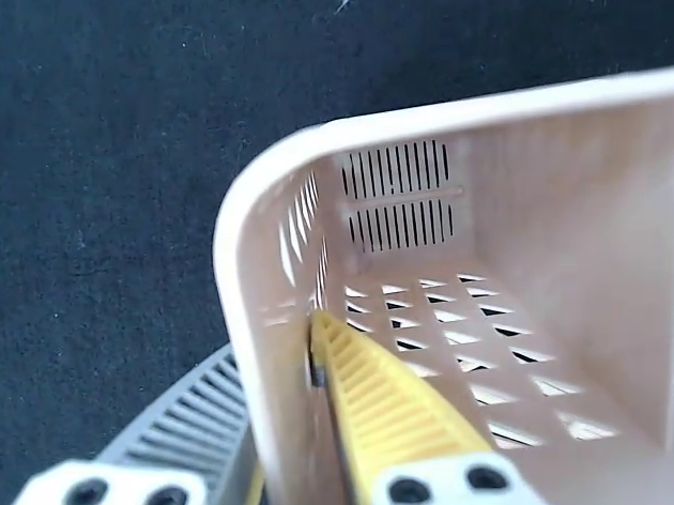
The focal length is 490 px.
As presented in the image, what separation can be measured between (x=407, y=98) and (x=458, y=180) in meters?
0.071

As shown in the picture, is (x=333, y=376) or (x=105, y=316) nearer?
(x=333, y=376)

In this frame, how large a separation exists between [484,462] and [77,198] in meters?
0.322

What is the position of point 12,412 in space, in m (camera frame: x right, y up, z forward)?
(-0.245, -0.121, 0.364)

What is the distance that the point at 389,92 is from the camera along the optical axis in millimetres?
312

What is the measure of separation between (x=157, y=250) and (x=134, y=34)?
0.453ft

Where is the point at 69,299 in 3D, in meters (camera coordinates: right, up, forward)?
(-0.189, -0.033, 0.340)

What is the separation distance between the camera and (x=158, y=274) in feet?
1.107

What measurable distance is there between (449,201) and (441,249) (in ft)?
0.097

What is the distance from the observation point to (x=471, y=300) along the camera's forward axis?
25.4cm

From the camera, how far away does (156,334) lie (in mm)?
349

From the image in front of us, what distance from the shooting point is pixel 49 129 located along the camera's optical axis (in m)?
0.312

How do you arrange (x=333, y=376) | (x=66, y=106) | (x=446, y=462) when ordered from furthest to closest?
1. (x=66, y=106)
2. (x=333, y=376)
3. (x=446, y=462)

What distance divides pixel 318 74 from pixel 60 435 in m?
0.328

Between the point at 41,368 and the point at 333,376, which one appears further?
the point at 41,368

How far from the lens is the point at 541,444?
169 mm

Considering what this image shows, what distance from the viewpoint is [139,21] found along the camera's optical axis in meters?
0.296

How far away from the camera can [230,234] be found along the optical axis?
0.266 feet

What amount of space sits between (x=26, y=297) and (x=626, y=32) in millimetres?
434

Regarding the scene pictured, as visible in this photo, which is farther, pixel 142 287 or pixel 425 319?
pixel 142 287

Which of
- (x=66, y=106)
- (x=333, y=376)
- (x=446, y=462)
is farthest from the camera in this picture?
(x=66, y=106)

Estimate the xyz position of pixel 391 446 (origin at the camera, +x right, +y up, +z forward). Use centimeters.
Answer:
(1.0, -3.4, 8.7)

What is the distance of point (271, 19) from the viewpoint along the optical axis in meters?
0.298
